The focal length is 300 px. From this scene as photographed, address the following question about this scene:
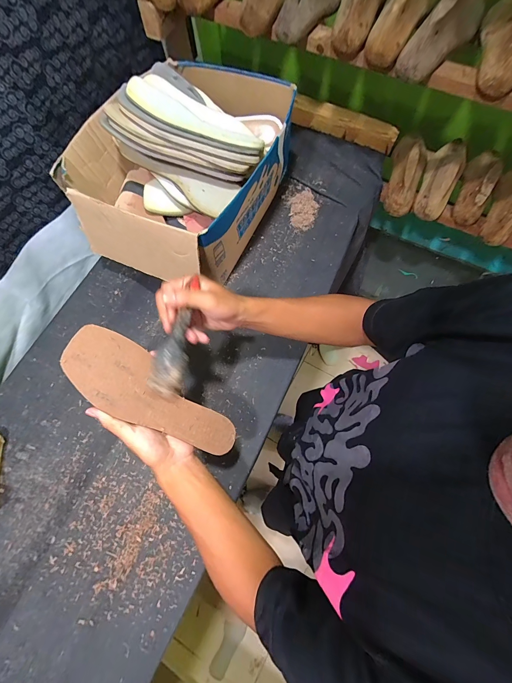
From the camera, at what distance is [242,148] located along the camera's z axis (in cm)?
51.0

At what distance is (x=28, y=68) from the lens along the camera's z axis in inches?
20.98

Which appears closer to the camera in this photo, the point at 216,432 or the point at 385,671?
the point at 385,671

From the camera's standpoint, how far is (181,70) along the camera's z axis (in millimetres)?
572

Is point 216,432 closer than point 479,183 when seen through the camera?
Yes

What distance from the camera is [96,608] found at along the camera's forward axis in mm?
438

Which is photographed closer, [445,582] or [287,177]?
[445,582]

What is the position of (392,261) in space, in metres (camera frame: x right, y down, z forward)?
(0.423, -0.248, 0.918)

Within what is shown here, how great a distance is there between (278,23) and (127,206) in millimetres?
396

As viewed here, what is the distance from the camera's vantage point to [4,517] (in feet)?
1.611

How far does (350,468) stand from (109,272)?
574 millimetres

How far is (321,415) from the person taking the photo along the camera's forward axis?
45.0 centimetres

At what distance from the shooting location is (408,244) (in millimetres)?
952

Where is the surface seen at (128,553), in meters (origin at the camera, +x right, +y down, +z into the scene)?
(-0.196, 0.327, 0.458)

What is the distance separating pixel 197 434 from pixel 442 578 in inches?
11.00

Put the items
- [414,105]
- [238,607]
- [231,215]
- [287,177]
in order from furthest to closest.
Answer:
[414,105], [287,177], [231,215], [238,607]

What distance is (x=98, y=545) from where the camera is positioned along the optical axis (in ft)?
1.507

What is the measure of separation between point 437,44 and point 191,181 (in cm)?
42.9

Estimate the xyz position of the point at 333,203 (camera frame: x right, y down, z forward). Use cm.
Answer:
(17.2, -30.7, 65.9)

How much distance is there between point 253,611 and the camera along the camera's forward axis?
332 millimetres

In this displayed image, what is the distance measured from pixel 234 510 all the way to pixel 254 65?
1240 mm

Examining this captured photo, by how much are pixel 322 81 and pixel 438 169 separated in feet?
1.538

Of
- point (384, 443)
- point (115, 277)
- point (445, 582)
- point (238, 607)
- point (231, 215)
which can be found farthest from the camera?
point (115, 277)
